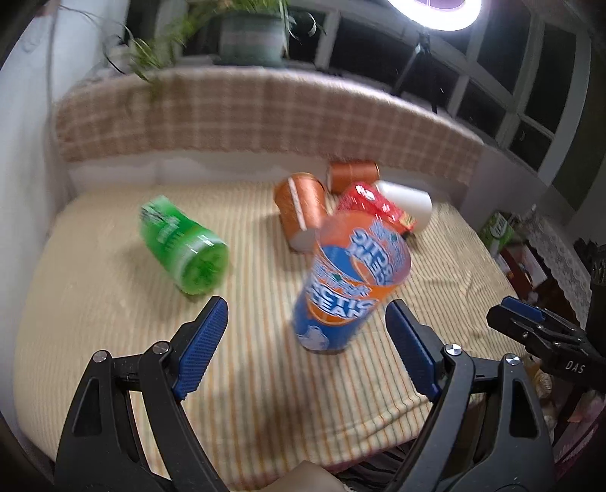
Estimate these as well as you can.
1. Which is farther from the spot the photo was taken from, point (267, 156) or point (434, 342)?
Point (267, 156)
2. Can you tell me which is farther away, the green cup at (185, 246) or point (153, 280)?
Point (153, 280)
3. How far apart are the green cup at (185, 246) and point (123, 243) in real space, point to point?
14.5cm
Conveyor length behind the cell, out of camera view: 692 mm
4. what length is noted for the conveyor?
692 mm
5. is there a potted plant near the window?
yes, there is
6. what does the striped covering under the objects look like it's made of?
It looks like woven fabric.
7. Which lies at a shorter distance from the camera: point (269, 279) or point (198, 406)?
Point (198, 406)
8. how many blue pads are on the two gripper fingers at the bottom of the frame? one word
Two
